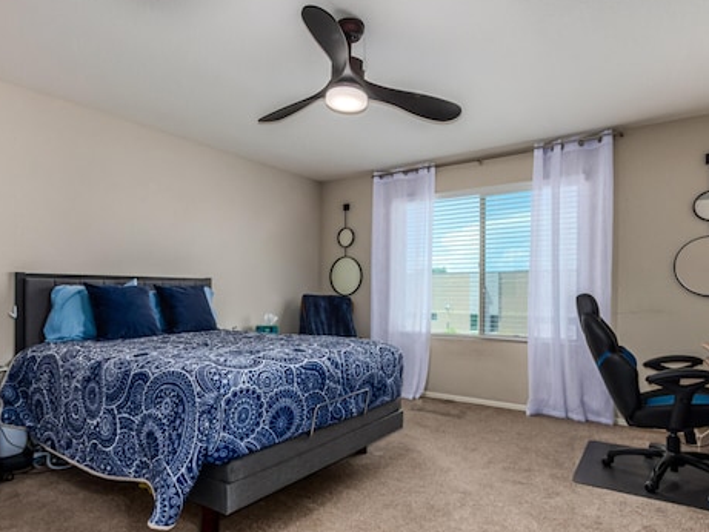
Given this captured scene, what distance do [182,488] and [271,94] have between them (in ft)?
8.52

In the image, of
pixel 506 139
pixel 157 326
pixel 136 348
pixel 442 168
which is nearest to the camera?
pixel 136 348

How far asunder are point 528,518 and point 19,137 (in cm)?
399

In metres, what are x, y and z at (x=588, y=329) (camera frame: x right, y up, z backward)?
(1.47, -0.40, -3.08)

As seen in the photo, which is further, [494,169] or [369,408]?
[494,169]

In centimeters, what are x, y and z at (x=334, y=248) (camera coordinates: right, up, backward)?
(-26, 23, -609)

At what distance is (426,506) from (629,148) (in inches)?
135

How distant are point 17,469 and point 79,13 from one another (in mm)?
2747

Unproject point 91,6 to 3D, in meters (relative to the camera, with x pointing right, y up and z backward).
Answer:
(-1.31, 1.29, -2.37)

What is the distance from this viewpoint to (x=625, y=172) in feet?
13.8

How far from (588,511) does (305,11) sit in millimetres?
2827

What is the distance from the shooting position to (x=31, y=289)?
3.30m

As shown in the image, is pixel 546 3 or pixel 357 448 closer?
pixel 546 3

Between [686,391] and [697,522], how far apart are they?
66 centimetres

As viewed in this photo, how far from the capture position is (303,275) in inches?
232

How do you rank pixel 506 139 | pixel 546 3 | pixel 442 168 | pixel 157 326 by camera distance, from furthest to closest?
pixel 442 168 > pixel 506 139 > pixel 157 326 > pixel 546 3

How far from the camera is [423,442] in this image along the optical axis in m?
3.75

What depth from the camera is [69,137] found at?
11.9 feet

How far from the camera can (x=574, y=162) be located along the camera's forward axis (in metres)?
4.37

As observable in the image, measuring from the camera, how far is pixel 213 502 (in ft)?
7.11

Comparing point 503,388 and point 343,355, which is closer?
point 343,355

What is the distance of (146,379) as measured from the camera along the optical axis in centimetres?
228

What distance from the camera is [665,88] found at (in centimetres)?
335
